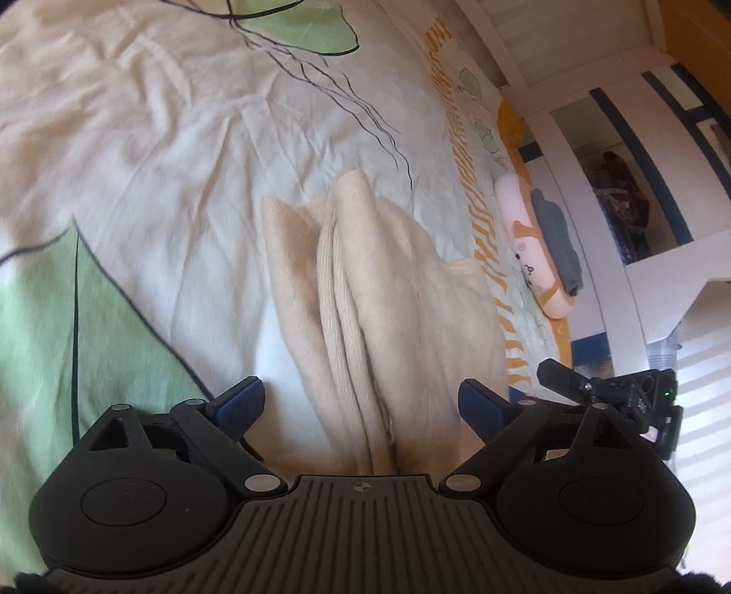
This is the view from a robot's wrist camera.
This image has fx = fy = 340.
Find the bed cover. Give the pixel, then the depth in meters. 182,151, 0.134 meters
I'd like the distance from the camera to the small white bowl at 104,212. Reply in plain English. I don't see the small white bowl anywhere in the frame.
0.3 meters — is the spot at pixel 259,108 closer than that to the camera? Yes
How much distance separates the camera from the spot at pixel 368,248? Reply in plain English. It's about 0.147 meters away.
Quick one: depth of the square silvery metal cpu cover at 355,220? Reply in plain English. I can't tell, because I don't see any square silvery metal cpu cover.
